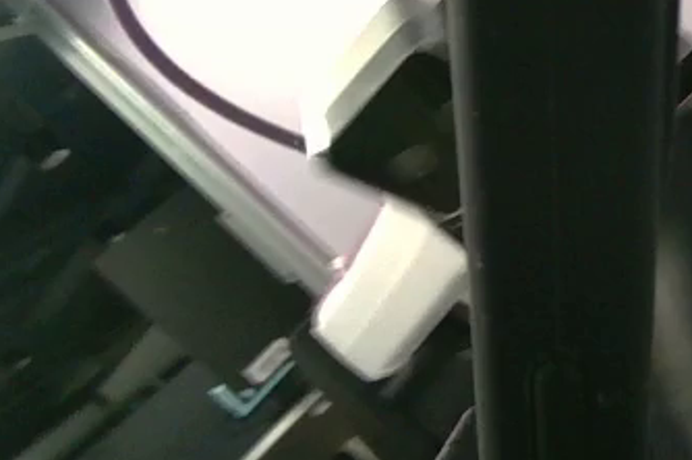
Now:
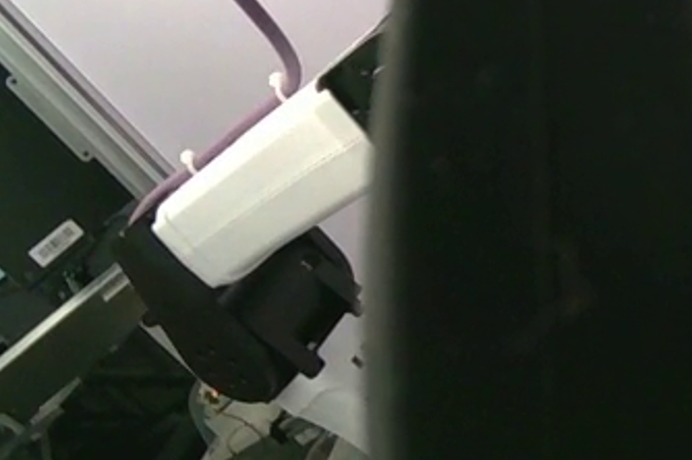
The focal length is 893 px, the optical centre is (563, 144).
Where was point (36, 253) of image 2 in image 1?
[254, 371]
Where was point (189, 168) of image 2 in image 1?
[341, 270]
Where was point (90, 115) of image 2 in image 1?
[288, 237]
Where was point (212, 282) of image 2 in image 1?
[379, 372]
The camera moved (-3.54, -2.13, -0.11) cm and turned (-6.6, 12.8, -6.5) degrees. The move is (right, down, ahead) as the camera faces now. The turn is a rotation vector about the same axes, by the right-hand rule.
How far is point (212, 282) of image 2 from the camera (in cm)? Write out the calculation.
Match in image 1: (379, 372)
Lens distortion: small
Without the rotation = (379, 372) rotated by (6.6, -12.8, 6.5) degrees = (143, 243)
Shift in x = 143 − 212 = -69 px
Pixels from centre = 143 − 563 = -420 px
Depth = (focal length × move right − pixels from centre × move ahead) / shift = (893 × (-3.54) − (-420) × (-0.11)) / (-69) = (-3161.22 − 46.2) / (-69) = -3207.42 / (-69) = 46.5 cm
